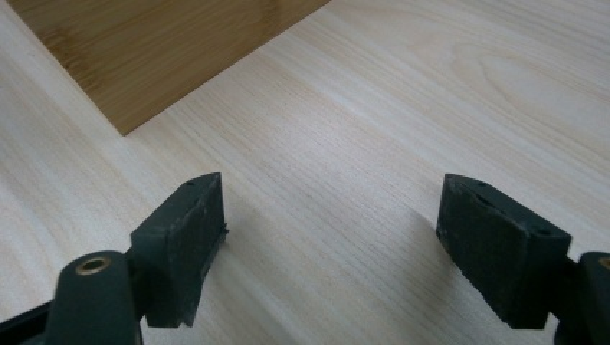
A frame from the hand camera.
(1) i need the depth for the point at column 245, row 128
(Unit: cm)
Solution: 12.7 centimetres.
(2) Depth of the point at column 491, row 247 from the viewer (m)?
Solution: 0.071 metres.
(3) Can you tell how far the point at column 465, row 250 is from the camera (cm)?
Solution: 8.0 centimetres.
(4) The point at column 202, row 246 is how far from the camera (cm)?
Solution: 7.7 centimetres.
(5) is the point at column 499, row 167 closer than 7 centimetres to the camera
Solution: No.
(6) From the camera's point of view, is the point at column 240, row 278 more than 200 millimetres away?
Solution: No.
